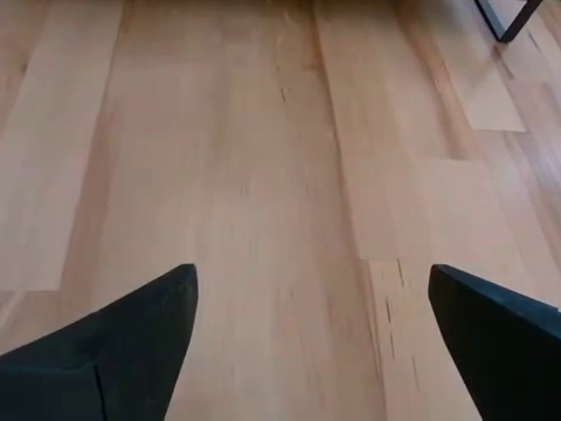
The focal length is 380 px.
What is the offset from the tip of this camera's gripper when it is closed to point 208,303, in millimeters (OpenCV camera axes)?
(-44, 22, 62)

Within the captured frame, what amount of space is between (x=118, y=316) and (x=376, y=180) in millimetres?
173

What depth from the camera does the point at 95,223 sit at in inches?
7.18

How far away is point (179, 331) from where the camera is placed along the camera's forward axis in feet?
0.297

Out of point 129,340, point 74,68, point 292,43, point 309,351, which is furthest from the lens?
point 292,43

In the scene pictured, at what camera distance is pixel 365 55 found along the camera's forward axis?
27.3cm

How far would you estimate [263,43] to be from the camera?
0.865ft

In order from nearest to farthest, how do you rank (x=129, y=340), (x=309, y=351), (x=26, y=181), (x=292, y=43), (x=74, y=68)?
(x=129, y=340), (x=309, y=351), (x=26, y=181), (x=74, y=68), (x=292, y=43)

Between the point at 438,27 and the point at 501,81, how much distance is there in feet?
0.221

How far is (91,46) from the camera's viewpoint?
24.1cm

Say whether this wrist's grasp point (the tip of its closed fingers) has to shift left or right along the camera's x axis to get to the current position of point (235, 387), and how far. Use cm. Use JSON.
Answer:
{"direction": "left", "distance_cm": 3.0}

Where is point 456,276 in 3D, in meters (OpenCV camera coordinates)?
(0.044, 0.017, 0.095)

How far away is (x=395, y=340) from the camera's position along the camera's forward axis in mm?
173

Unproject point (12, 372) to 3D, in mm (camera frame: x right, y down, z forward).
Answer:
(-30, 18, 42)

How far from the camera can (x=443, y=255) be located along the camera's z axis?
0.199 m

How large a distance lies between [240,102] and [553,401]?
20.9 cm

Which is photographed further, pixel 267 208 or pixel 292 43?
pixel 292 43

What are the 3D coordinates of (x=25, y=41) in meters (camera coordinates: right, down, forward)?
(-0.158, -0.105, 0.236)

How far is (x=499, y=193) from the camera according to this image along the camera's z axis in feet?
0.738

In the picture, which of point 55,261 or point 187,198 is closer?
point 55,261

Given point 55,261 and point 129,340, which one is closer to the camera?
point 129,340

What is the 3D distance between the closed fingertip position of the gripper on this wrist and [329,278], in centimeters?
7.7

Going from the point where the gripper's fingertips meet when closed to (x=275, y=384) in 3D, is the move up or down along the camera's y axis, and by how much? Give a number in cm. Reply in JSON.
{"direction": "down", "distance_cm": 5.3}

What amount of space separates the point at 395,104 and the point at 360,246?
110 millimetres

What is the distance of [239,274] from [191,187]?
0.054m

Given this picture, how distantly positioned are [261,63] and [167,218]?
12.8 cm

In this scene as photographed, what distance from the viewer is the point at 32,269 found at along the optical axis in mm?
168
